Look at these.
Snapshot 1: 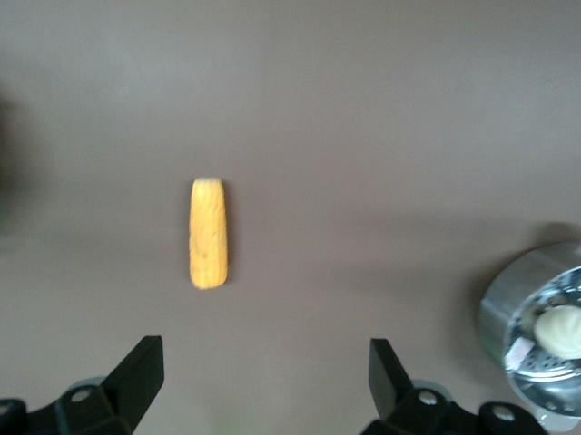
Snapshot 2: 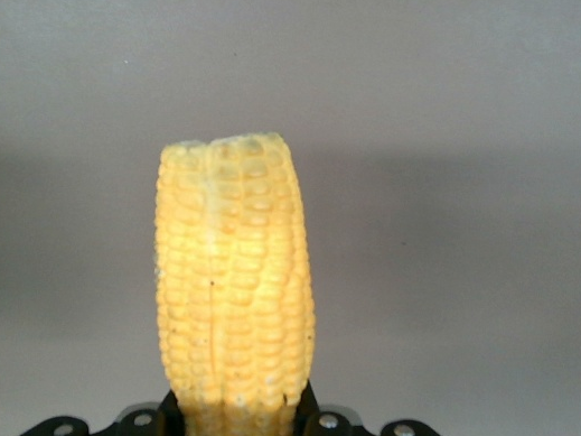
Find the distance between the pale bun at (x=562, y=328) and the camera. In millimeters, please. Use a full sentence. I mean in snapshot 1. The distance between the lens and the pale bun at (x=562, y=328) is 498 mm.
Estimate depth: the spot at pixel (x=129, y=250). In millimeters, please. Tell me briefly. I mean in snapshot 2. The depth of the spot at pixel (x=129, y=250) is 387 mm.
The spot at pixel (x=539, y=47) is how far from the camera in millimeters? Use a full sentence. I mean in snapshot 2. The camera depth at the spot at pixel (x=539, y=47) is 363 mm.
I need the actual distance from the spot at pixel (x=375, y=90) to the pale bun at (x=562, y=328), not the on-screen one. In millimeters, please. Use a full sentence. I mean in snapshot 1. The Euclidean distance from the spot at pixel (x=375, y=90) to the pale bun at (x=562, y=328) measures 430 mm.
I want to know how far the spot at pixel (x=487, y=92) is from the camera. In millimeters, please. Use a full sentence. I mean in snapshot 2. Seen from the camera, the spot at pixel (x=487, y=92) lies at a depth of 371 mm.
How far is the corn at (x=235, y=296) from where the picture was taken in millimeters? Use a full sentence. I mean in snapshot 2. From the look of it, the corn at (x=235, y=296) is 109 mm from the camera.
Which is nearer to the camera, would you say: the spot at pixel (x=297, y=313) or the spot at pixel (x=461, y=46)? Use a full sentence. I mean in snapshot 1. Comparing how far the spot at pixel (x=297, y=313) and the spot at pixel (x=461, y=46) are from the camera, the nearer is the spot at pixel (x=461, y=46).
